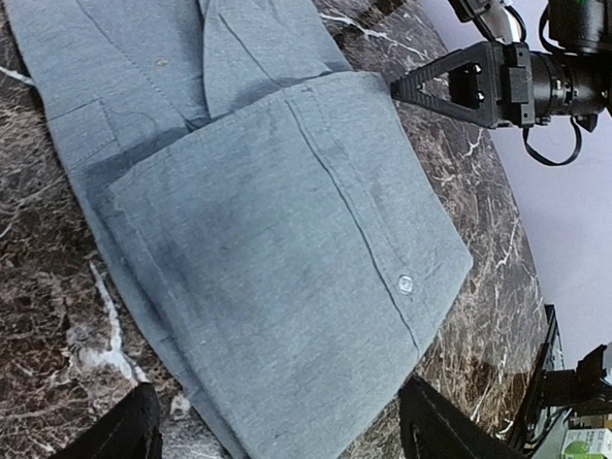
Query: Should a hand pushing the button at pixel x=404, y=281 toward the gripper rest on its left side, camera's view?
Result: no
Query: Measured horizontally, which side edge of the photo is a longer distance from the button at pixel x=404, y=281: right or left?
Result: left
